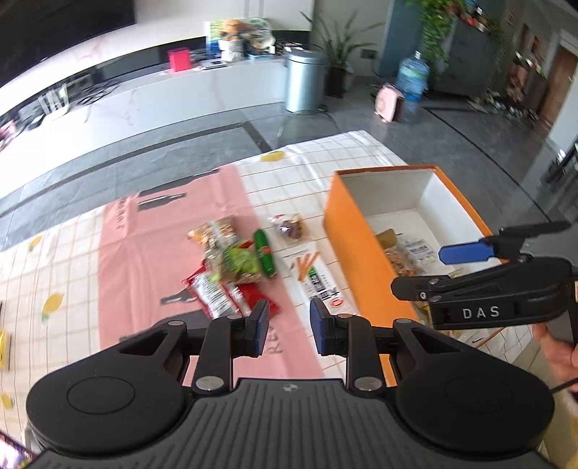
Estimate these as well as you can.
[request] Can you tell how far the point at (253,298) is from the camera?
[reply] 35.0 centimeters.
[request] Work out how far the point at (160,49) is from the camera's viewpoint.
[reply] 128.3 centimeters.
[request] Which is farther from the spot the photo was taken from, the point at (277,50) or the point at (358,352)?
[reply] The point at (277,50).
